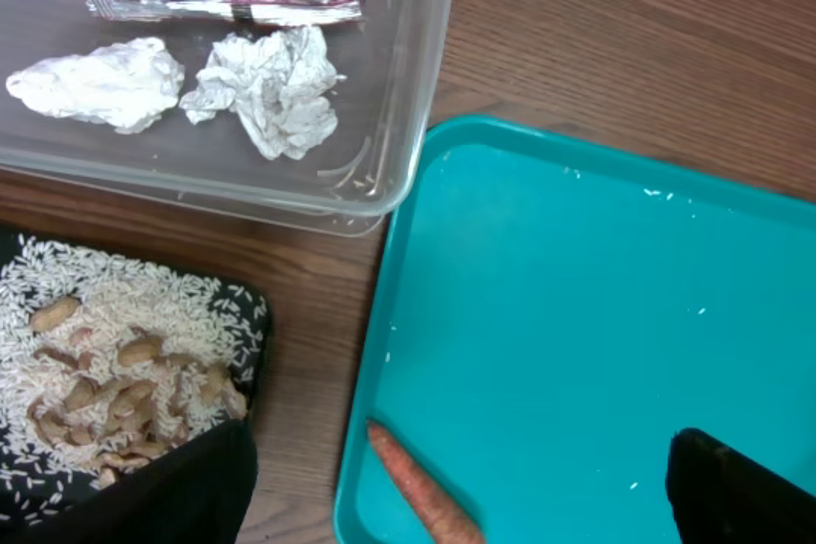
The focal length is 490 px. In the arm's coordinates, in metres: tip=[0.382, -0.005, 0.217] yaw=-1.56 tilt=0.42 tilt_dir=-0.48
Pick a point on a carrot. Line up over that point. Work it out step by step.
Carrot: pixel (448, 522)
Spot straight below the gripper: (389, 297)
Offset right in the image ≈ 0.034 m
Offset up in the image ≈ -0.141 m
Image right, in the arm's axes = (cos(yaw), sin(yaw)) = (cos(-1.56), sin(-1.56)) = (0.011, -1.000)
Image up, in the arm's axes = (-sin(yaw), cos(yaw)) = (1.000, 0.011)
Move = offset right × image right + offset up × image up = 0.034 × (0.011, -1.000) + (-0.141) × (1.000, 0.011) = (-0.141, -0.036) m
New position = tip + move = (0.382, -0.005) + (-0.141, -0.036) = (0.241, -0.041) m
Length of the move = √((-0.141)² + (-0.036)²) = 0.146 m
Lined up to begin with (within 0.02 m)? 0.146 ≥ 0.02, so no
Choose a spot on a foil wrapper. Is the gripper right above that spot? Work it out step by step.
Foil wrapper: pixel (115, 85)
Spot straight below the gripper: (389, 297)
Offset right in the image ≈ -0.135 m
Offset up in the image ≈ 0.110 m
Image right, in the arm's axes = (cos(yaw), sin(yaw)) = (cos(-1.56), sin(-1.56)) = (0.011, -1.000)
Image up, in the arm's axes = (-sin(yaw), cos(yaw)) = (1.000, 0.011)
Move = offset right × image right + offset up × image up = -0.135 × (0.011, -1.000) + 0.110 × (1.000, 0.011) = (0.109, 0.136) m
New position = tip + move = (0.382, -0.005) + (0.109, 0.136) = (0.491, 0.131) m
Length of the move = √(0.109² + 0.136²) = 0.174 m
Lined up (within 0.02 m)? 0.174 ≥ 0.02, so no
